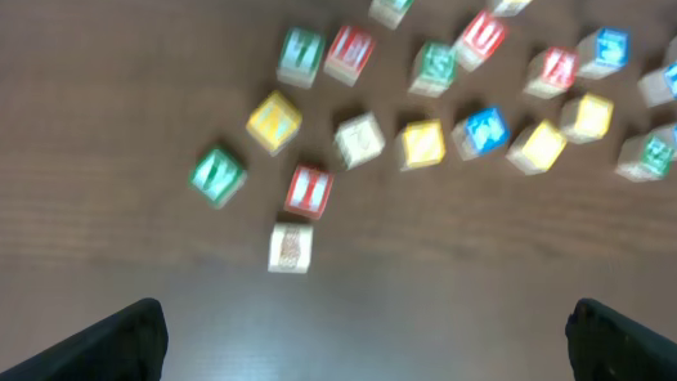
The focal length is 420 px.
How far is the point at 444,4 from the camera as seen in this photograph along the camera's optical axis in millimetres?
381

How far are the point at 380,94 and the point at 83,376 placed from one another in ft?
1.080

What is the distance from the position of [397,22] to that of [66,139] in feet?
0.958

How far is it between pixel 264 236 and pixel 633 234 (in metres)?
0.351

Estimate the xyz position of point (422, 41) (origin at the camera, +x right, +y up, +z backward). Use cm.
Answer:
(7.8, 13.7, -37.6)

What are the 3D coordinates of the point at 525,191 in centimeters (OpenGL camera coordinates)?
(17.5, -0.1, -38.0)

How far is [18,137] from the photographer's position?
13.31 inches

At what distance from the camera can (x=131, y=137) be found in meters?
0.346

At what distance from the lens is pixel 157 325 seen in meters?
0.097

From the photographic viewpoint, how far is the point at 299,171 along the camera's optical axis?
0.329 meters

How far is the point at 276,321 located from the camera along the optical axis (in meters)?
0.351

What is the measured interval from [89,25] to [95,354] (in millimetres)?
356

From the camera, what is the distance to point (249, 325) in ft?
1.144

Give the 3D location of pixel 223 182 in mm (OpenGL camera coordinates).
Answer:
(-87, 7, -322)

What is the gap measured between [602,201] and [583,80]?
0.394 feet

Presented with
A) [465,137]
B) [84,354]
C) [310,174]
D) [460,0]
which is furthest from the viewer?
[460,0]

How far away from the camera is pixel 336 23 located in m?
0.369

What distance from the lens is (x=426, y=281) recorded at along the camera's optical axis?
366mm

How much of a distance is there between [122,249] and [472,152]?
0.298 m

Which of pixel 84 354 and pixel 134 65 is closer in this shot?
pixel 84 354

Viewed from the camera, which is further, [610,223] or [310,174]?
[610,223]

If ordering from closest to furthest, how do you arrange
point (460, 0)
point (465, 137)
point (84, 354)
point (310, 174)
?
point (84, 354), point (310, 174), point (465, 137), point (460, 0)

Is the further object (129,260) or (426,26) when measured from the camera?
(426,26)
